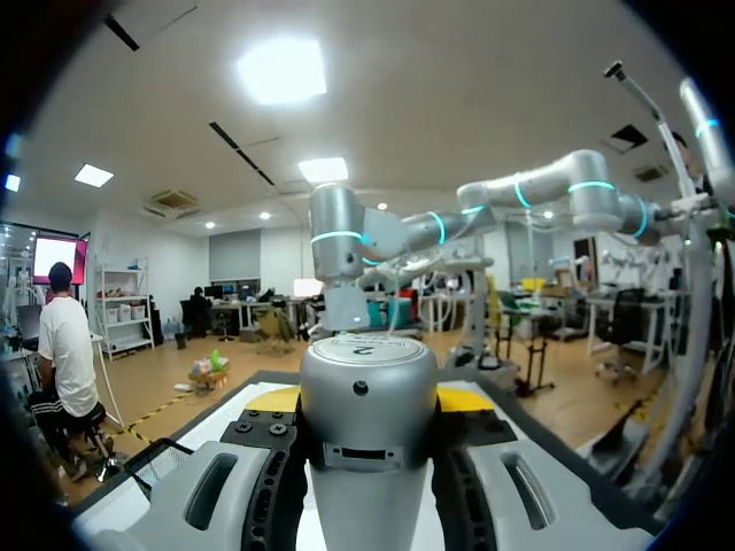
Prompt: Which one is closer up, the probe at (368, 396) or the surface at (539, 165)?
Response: probe at (368, 396)

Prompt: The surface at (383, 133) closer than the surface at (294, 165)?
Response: Yes

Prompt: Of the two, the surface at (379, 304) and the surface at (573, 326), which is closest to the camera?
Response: surface at (379, 304)

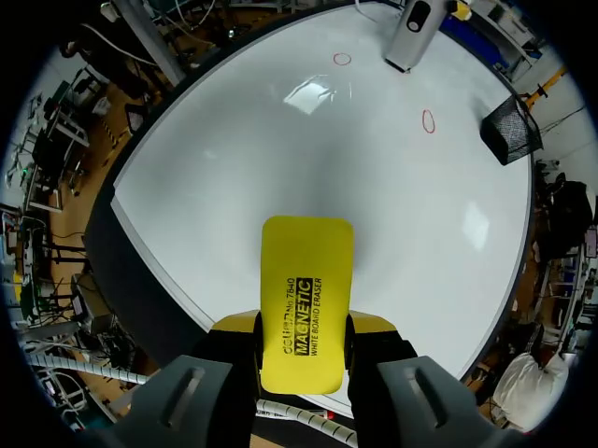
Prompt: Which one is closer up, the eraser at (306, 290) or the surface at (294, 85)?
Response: eraser at (306, 290)

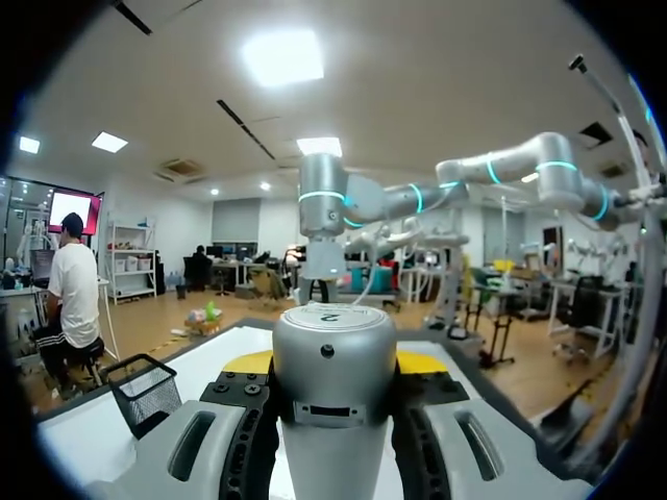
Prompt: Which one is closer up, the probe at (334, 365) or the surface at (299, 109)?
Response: probe at (334, 365)

